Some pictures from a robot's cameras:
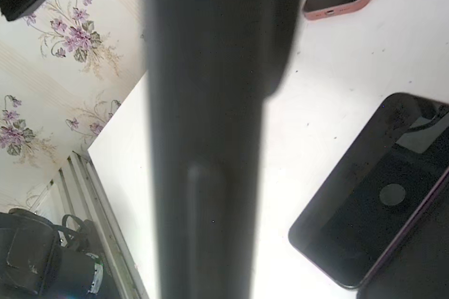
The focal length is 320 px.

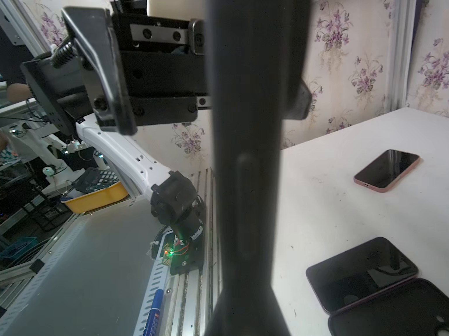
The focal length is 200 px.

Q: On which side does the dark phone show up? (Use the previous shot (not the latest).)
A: Right
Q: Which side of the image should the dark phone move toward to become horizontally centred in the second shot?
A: Left
